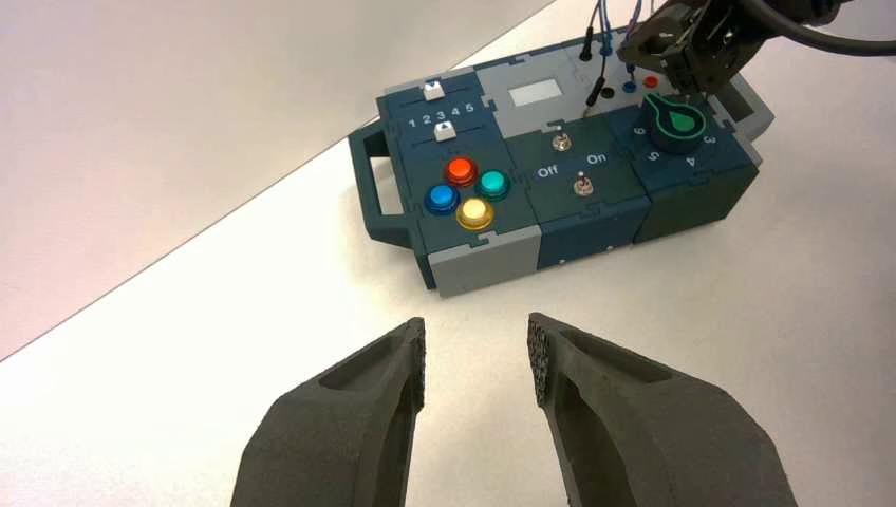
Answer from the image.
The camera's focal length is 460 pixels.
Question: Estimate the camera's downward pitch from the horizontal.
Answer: 62°

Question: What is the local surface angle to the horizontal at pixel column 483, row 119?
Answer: 1°

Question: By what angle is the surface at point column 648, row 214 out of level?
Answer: 87°

